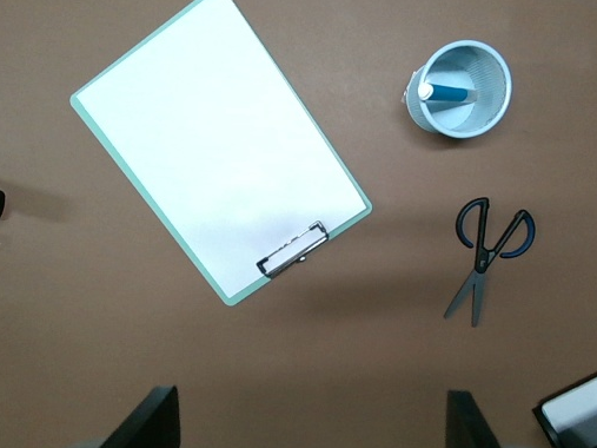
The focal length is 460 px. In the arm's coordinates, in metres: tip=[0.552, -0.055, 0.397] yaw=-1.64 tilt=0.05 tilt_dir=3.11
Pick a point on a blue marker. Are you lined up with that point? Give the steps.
Blue marker: at (446, 93)
Spot straight below the gripper: (333, 230)
Gap right in the picture ≈ 0.125 m
Gap up in the picture ≈ 0.154 m
Picture right, in the arm's axes = (cos(yaw), sin(yaw)) = (cos(-1.64), sin(-1.64)) = (-0.069, -0.998)
Picture up, in the arm's axes = (-sin(yaw), cos(yaw)) = (0.998, -0.069)
Move = gap right × picture right + gap up × picture up = 0.125 × (-0.069, -0.998) + 0.154 × (0.998, -0.069) = (0.145, -0.135) m
Goal = tip + move = (0.552, -0.055) + (0.145, -0.135) = (0.697, -0.190) m
Distance to move = √(0.145² + (-0.135)²) = 0.198 m
Lined up (within 0.02 m)? 0.198 ≥ 0.02, so no
